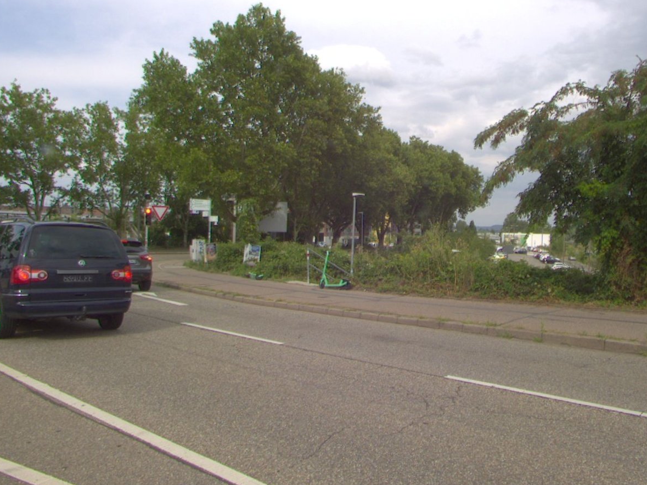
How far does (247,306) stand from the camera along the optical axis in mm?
13582

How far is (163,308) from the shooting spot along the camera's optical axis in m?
12.8

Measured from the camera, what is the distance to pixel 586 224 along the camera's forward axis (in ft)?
38.3

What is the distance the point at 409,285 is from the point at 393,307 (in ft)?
11.2

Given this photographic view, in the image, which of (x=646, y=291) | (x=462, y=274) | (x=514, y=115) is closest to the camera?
(x=646, y=291)

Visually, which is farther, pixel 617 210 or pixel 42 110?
pixel 42 110

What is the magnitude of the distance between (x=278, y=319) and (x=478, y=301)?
5.15 m

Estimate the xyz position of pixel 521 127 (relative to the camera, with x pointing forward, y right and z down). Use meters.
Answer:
(13.16, 5.01, -2.81)

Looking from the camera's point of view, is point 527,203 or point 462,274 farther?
point 462,274

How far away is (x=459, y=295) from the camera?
44.9 ft

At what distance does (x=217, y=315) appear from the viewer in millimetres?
11660

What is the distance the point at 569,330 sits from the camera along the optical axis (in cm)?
878

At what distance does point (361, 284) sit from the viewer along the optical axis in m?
16.5

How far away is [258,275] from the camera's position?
67.8 ft

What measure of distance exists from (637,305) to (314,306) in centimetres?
718

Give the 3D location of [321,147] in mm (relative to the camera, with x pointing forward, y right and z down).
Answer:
(48089, -93, -8112)

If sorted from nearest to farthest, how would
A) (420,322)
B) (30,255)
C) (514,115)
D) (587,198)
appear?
1. (30,255)
2. (420,322)
3. (587,198)
4. (514,115)

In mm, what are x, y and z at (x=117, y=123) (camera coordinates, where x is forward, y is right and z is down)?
(67466, -24577, -13791)

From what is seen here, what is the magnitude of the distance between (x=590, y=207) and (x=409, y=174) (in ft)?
186

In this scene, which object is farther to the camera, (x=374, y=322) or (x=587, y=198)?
(x=587, y=198)

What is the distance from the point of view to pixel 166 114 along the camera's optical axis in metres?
44.1

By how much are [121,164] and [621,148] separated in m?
59.8

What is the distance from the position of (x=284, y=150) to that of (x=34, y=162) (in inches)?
1183
